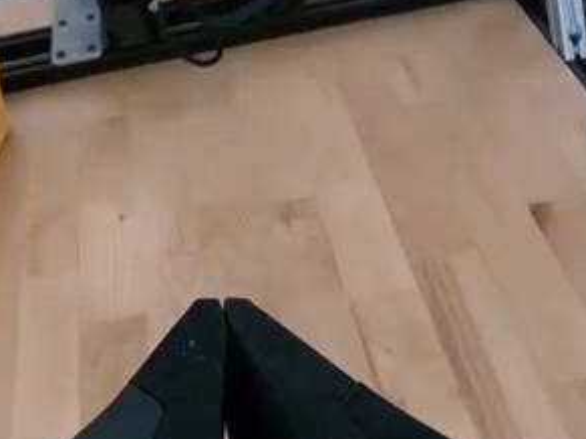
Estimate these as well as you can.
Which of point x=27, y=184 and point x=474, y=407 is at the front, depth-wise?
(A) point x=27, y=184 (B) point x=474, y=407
B
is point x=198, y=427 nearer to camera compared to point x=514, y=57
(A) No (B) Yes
B
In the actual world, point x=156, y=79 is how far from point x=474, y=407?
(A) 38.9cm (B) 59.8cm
A
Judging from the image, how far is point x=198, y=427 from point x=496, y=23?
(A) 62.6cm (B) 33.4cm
A
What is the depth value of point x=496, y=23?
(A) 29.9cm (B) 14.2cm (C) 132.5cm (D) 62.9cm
D
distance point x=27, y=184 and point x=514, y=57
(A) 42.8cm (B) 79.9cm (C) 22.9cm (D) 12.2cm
A
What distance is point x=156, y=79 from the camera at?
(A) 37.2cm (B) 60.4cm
B
